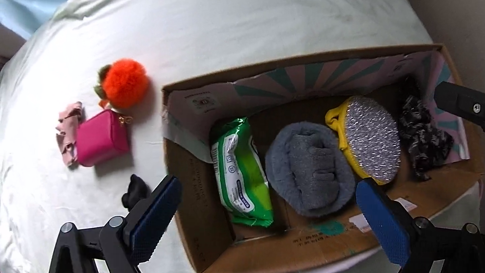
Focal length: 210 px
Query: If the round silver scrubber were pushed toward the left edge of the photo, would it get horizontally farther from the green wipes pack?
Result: No
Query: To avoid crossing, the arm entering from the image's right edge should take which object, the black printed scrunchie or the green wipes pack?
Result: The black printed scrunchie
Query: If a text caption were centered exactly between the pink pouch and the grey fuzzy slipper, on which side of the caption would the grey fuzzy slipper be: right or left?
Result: Right
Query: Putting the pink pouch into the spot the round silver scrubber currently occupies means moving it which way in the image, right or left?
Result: Right
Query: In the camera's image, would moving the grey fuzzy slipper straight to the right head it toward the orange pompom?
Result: No
